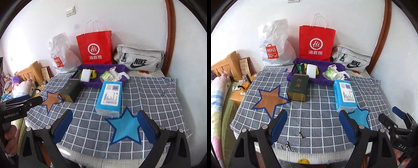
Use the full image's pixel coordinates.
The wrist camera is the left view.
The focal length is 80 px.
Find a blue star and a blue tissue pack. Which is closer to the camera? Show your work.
Blue star: pixel (126, 129), depth ≈ 25.9 cm
Blue tissue pack: pixel (109, 97), depth ≈ 31.3 cm
Depths: 25.9 < 31.3
Answer: blue star
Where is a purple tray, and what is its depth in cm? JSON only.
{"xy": [90, 84], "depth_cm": 42.6}
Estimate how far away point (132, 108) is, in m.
0.327
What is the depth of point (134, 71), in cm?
53.3
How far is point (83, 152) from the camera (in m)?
0.207
